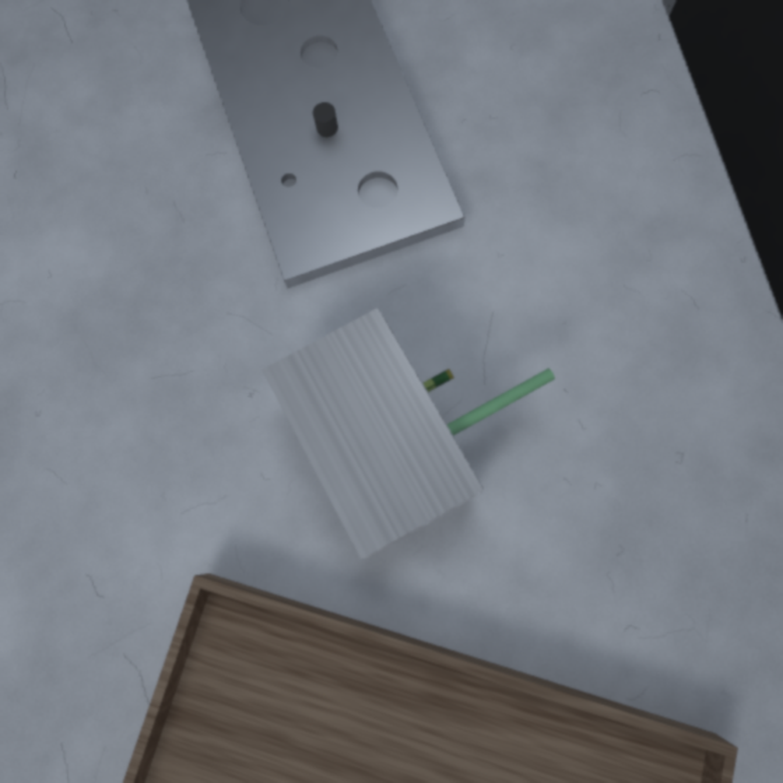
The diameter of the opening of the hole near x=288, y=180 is 8 mm.
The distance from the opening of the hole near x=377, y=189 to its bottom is 6 mm.
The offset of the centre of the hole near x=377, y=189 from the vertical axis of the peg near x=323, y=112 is 44 mm.
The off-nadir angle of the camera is 13°.
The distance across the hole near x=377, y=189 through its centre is 20 mm.
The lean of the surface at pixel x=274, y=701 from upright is 90°.
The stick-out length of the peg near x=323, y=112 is 12 mm.
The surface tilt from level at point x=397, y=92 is 0°.
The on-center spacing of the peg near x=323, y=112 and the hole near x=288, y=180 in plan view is 35 mm.
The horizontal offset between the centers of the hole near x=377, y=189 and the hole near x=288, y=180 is 45 mm.
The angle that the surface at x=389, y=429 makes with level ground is 0°.
